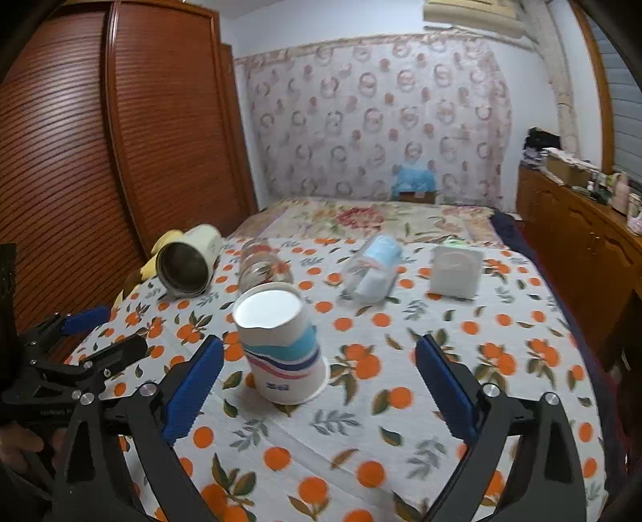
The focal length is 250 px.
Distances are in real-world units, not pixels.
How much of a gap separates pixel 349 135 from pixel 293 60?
2.995ft

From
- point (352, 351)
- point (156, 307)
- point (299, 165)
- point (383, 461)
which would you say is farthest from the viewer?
point (299, 165)

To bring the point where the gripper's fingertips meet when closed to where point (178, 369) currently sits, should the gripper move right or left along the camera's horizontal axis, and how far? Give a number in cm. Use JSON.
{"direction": "left", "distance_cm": 5.5}

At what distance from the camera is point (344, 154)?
1999 mm

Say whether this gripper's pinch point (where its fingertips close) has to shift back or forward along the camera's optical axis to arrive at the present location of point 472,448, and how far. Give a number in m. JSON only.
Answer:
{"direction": "back", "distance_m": 0.087}

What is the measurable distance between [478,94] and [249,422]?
92.07 inches

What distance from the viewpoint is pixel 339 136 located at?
1.920 m

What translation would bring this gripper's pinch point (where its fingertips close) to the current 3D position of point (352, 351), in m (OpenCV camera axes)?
(0.031, 0.041, 0.101)

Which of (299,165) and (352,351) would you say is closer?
(352,351)

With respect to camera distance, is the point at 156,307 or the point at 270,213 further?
the point at 270,213

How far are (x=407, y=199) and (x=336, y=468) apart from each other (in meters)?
1.915

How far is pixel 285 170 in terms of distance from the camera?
2231mm

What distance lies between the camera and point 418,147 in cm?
177.1

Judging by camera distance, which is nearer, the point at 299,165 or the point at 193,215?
the point at 193,215

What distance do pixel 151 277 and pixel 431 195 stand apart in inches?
76.58

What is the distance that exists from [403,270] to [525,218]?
6.718ft

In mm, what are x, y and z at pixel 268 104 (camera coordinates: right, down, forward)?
(-476, -1562, 1891)

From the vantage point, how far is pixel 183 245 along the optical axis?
0.369m

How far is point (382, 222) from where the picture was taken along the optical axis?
1188 millimetres

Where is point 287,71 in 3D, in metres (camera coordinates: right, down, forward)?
(-0.289, -1.800, 1.669)

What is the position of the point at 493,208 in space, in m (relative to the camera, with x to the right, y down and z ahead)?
(1.523, -0.553, 1.718)

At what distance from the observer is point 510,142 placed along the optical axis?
4.632ft

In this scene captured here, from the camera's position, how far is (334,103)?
69.33 inches

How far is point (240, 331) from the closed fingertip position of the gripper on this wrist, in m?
0.063

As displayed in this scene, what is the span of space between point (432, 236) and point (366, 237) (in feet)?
0.985

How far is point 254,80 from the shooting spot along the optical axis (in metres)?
1.774

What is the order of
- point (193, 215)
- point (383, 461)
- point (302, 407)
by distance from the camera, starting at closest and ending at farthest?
point (383, 461) → point (302, 407) → point (193, 215)
